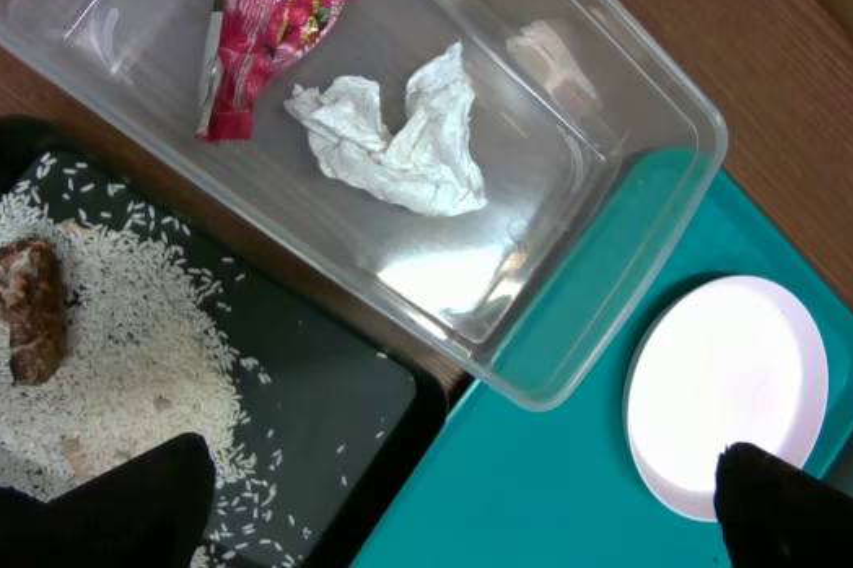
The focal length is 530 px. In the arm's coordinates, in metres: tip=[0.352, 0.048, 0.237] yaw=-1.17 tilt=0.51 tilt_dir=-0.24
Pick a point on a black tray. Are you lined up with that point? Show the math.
Black tray: at (344, 396)
Going straight down, the gripper lands at: (342, 309)
Offset right in the picture ≈ 0.001 m
Offset up in the picture ≈ -0.055 m
Picture right, in the arm's axes = (cos(yaw), sin(yaw)) = (cos(-1.17), sin(-1.17)) = (0.390, -0.921)
Picture up, in the arm's axes = (-sin(yaw), cos(yaw)) = (0.921, 0.390)
Move = offset right × picture right + offset up × picture up = 0.001 × (0.390, -0.921) + (-0.055) × (0.921, 0.390) = (-0.050, -0.022) m
New position = tip + move = (0.352, 0.048) + (-0.050, -0.022) = (0.302, 0.026) m
Length of the move = √((-0.050)² + (-0.022)²) = 0.055 m
Lined up (within 0.02 m)? 0.055 ≥ 0.02, so no
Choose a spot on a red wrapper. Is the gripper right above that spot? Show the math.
Red wrapper: at (275, 17)
Going straight down, the gripper lands at: (342, 309)
Offset right in the picture ≈ -0.037 m
Offset up in the picture ≈ 0.159 m
Picture right, in the arm's axes = (cos(yaw), sin(yaw)) = (cos(-1.17), sin(-1.17)) = (0.390, -0.921)
Picture up, in the arm's axes = (-sin(yaw), cos(yaw)) = (0.921, 0.390)
Move = offset right × picture right + offset up × picture up = -0.037 × (0.390, -0.921) + 0.159 × (0.921, 0.390) = (0.132, 0.096) m
New position = tip + move = (0.352, 0.048) + (0.132, 0.096) = (0.484, 0.144) m
Length of the move = √(0.132² + 0.096²) = 0.163 m
Lined up (within 0.02 m)? 0.163 ≥ 0.02, so no
